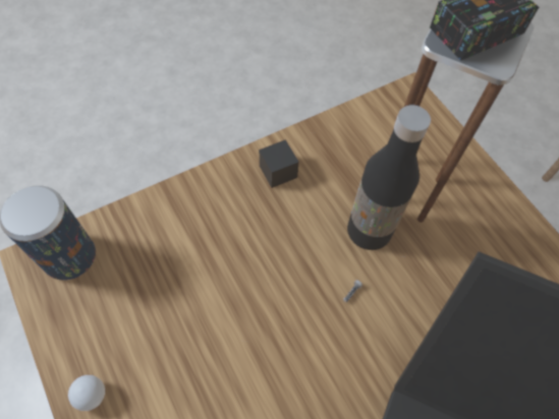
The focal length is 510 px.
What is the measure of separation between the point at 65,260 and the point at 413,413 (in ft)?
1.394

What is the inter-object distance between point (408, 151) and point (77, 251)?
1.268ft

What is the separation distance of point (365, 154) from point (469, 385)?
0.346 meters

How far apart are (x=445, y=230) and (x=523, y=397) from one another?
240mm

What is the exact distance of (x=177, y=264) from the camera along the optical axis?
64.0 cm

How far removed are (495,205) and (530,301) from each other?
29.1cm

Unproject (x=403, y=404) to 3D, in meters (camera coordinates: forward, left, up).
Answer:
(0.554, -0.137, -0.214)

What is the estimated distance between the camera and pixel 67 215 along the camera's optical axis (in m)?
0.551

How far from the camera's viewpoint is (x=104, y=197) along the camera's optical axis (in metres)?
1.722

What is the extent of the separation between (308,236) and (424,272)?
15.5cm

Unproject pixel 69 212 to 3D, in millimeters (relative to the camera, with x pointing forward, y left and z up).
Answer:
(560, 230, -3)

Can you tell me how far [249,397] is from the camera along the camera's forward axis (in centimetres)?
56.6

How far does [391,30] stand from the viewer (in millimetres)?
2145

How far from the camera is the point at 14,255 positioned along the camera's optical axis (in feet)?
2.105

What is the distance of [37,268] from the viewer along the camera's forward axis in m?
0.634

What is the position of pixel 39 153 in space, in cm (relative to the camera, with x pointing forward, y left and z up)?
(180.3, 84.4, 19.9)

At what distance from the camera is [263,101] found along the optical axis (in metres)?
1.941

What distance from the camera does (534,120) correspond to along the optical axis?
1.927 meters
